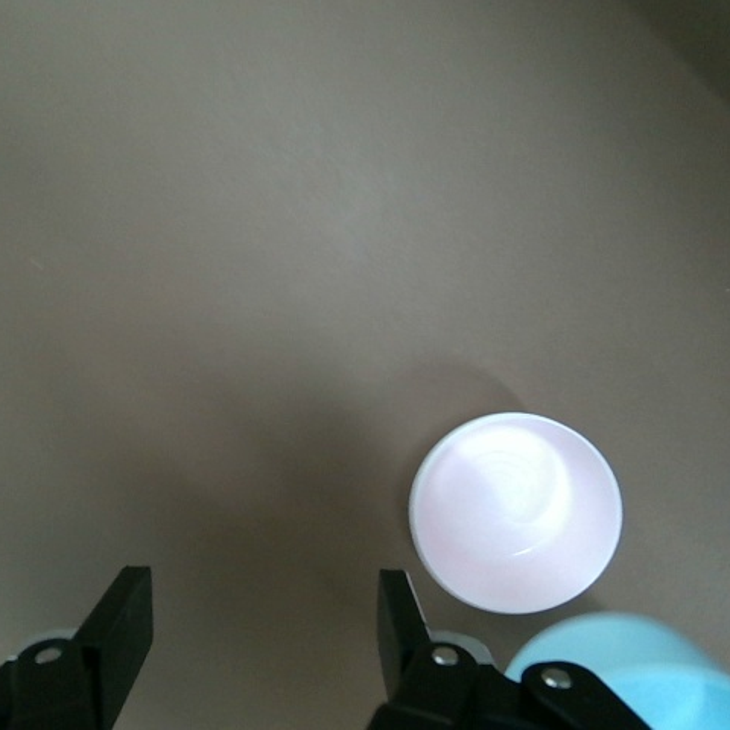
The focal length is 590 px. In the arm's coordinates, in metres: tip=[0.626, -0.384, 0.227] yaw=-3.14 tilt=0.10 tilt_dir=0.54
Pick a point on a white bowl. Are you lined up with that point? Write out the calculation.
White bowl: at (514, 510)
Going straight down, the gripper lands at: (314, 418)
Error right in the picture ~ 0.127 m
Error up in the picture ~ -0.056 m
Picture right, in the arm's axes = (cos(yaw), sin(yaw)) = (cos(-3.14), sin(-3.14)) = (-1.000, -0.002)
Picture up, in the arm's axes = (-sin(yaw), cos(yaw)) = (0.002, -1.000)
Move = error right * picture right + error up * picture up = 0.127 * (-1.000, -0.002) + (-0.056) * (0.002, -1.000) = (-0.127, 0.056) m
Target = tip + move = (0.626, -0.384) + (-0.127, 0.056) = (0.499, -0.328) m
Length of the move = sqrt((-0.127)**2 + 0.056**2) = 0.139 m
Lined up (within 0.02 m)? 0.139 >= 0.02, so no
